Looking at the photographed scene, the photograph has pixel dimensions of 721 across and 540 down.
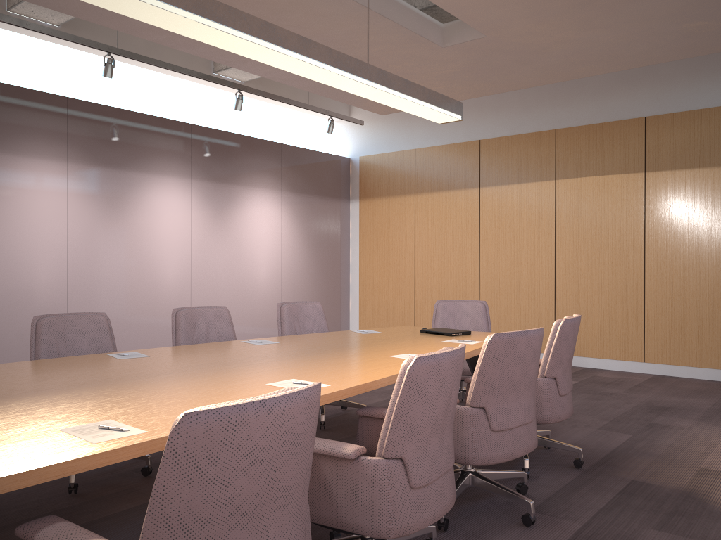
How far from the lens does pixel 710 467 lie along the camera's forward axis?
3.91m

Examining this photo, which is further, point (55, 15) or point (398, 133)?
point (398, 133)

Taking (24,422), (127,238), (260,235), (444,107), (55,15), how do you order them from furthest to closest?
(260,235), (127,238), (55,15), (444,107), (24,422)

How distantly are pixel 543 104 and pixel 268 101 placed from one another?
3.89 metres

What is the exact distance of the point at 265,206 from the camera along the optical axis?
878 cm

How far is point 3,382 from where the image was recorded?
2.71 m

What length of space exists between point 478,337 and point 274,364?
182 cm

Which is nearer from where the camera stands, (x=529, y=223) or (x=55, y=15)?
(x=55, y=15)

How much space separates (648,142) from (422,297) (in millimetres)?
3705

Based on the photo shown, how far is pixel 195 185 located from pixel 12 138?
7.16ft

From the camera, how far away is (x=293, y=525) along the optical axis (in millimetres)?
1605

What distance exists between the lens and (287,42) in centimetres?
337

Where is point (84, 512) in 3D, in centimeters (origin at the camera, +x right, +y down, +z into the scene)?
(-140, 123, 318)

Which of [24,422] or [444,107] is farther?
[444,107]

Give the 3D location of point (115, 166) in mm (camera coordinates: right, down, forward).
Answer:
(-2750, -1164, 6998)

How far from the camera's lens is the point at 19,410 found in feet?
7.14

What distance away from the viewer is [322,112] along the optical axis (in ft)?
25.5

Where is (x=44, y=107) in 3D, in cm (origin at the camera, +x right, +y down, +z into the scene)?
(-323, -167, 639)

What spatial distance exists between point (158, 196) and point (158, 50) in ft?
5.72

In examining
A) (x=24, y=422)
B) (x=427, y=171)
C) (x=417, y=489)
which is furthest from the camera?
(x=427, y=171)

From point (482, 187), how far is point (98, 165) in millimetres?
4939

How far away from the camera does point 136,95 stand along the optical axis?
757 cm

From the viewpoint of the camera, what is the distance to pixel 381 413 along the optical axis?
8.91 feet
